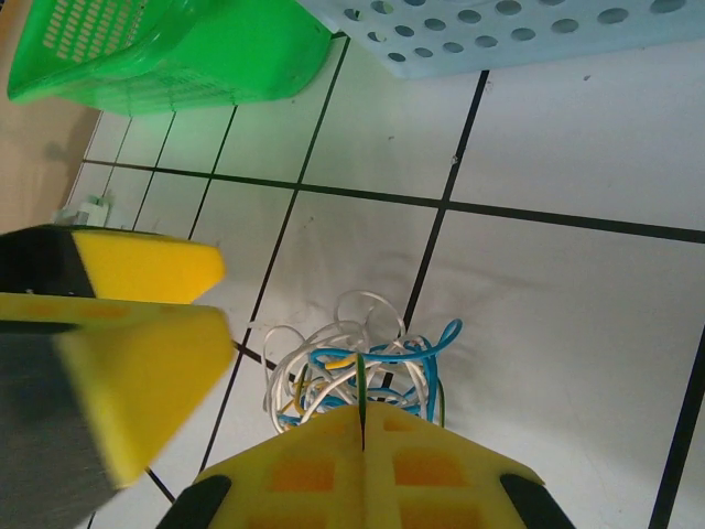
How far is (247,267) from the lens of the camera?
0.268 metres

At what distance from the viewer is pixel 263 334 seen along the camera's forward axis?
243 millimetres

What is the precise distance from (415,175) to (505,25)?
70 millimetres

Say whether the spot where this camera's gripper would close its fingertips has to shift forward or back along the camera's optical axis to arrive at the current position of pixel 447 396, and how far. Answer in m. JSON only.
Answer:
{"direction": "forward", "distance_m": 0.075}

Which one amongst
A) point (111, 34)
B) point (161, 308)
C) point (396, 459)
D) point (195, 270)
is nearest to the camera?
point (396, 459)

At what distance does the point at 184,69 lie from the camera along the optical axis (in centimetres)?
23.3

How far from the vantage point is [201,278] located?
19.9 centimetres

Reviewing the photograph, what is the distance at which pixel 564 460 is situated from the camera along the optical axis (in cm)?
13.9

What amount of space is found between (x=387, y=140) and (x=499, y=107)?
0.190ft

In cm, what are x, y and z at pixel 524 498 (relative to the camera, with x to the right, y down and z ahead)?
(2.3, 3.0, 5.7)

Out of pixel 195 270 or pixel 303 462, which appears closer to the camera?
pixel 303 462

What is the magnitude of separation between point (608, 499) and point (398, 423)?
0.093 m

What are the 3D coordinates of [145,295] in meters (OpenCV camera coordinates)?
(-0.091, 0.012, 0.192)

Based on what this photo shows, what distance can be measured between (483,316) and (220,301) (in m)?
0.172

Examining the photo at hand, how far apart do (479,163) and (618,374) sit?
0.318 ft

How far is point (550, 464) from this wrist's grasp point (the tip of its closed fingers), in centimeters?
8.4

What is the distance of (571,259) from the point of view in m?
0.153

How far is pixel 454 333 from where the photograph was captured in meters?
0.170

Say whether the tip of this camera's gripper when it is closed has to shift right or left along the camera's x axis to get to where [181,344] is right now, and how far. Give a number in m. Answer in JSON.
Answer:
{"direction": "left", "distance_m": 0.040}

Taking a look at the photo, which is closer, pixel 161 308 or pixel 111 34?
pixel 161 308

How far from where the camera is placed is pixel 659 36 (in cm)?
14.5

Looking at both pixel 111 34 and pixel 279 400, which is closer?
pixel 279 400

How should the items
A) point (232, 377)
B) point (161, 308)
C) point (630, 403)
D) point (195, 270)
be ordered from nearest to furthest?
point (161, 308)
point (630, 403)
point (195, 270)
point (232, 377)

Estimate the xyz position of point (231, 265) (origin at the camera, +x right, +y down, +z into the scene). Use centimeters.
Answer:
(-7.7, -0.3, 27.8)

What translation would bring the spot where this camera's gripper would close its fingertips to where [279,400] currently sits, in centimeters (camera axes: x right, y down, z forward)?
(-3.6, 2.6, 10.7)

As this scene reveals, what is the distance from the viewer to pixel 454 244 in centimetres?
18.3
